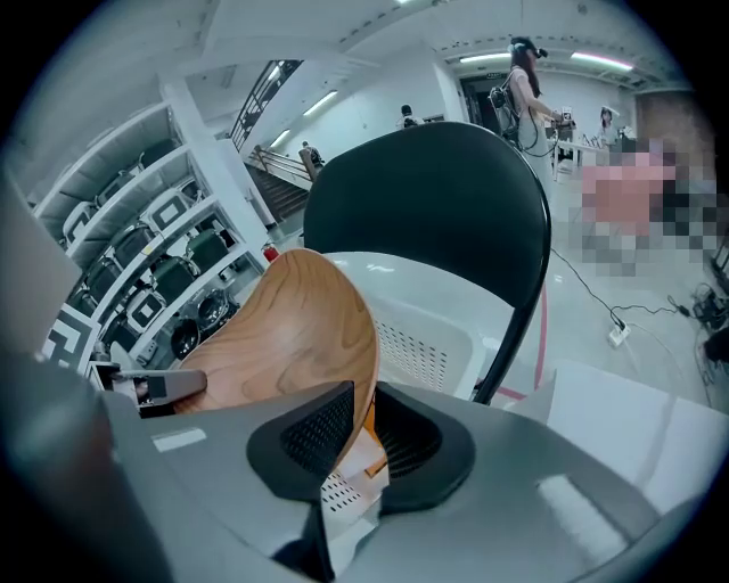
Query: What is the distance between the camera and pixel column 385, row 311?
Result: 220 millimeters
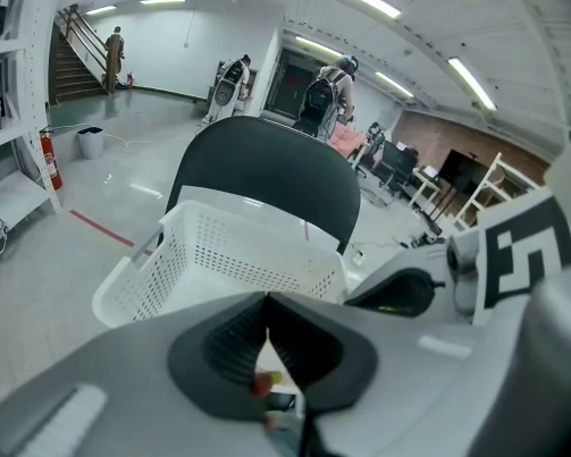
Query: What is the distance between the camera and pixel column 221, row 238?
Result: 356 millimeters
